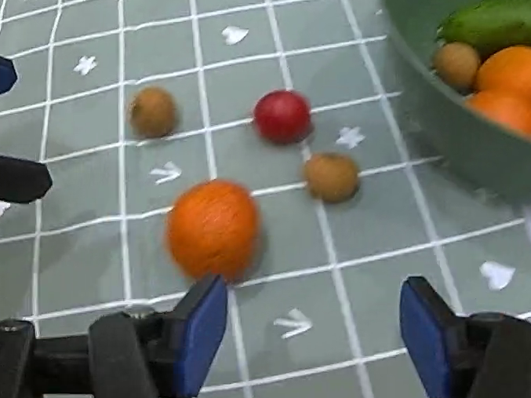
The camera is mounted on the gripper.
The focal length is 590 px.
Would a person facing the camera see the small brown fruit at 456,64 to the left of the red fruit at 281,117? Yes
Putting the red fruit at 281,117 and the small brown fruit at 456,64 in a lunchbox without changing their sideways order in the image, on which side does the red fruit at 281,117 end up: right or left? Left
